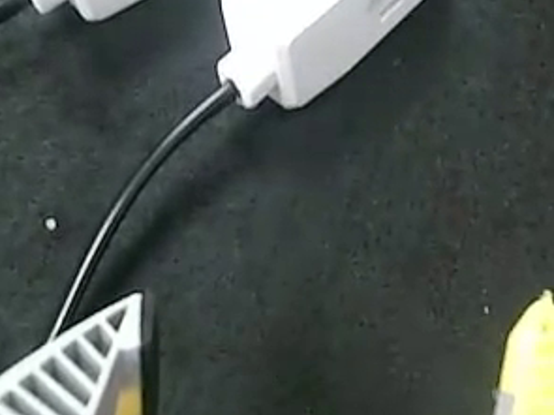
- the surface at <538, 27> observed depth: 18.9 centimeters
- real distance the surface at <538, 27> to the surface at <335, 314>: 7.7 centimeters
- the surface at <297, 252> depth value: 17.1 centimeters
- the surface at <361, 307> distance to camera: 16.8 centimeters
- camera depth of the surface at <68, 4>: 18.8 centimeters
